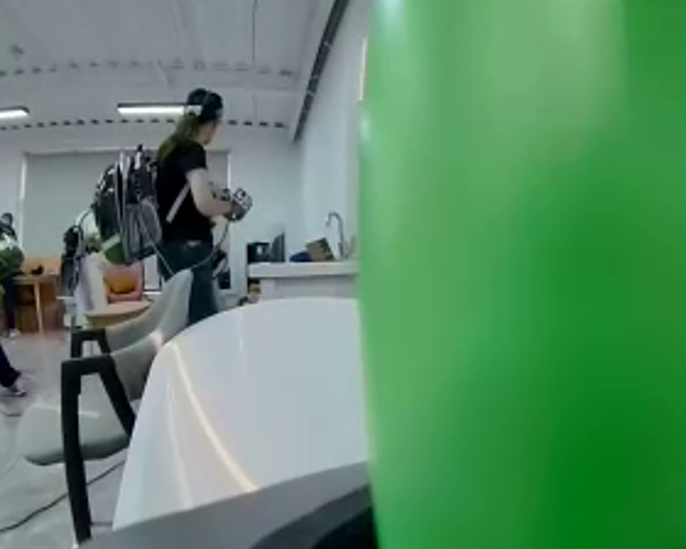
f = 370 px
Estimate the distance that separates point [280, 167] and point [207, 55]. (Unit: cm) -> 187.1 cm
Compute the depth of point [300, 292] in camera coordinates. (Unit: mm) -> 1454 mm
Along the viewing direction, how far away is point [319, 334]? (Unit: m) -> 1.014 m
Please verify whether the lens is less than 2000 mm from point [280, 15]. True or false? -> false
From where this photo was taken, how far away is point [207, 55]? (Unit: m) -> 3.689 m
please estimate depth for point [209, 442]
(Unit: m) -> 0.600 m
